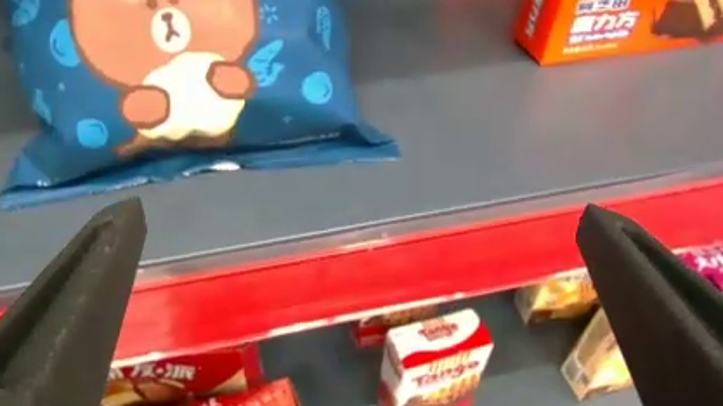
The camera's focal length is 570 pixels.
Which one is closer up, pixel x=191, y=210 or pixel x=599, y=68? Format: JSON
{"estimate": "pixel x=191, y=210"}

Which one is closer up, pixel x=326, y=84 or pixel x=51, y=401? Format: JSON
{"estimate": "pixel x=51, y=401"}

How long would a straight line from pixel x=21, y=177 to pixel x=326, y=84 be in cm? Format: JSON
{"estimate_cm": 16.7}

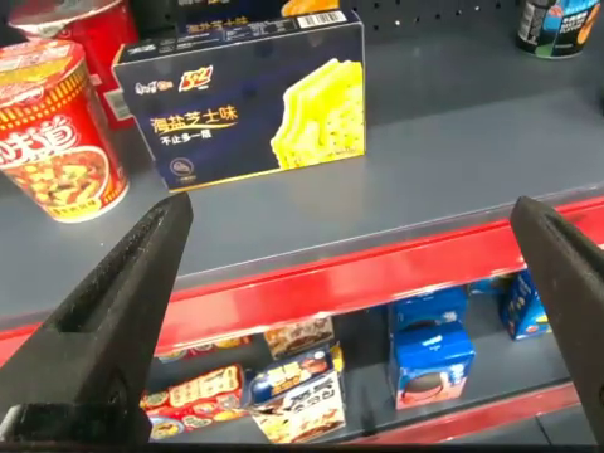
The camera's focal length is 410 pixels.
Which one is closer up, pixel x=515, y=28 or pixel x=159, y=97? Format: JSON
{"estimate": "pixel x=159, y=97"}

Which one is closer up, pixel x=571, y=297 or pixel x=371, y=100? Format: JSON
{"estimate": "pixel x=571, y=297"}

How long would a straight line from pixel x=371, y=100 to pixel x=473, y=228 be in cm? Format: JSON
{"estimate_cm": 17.3}

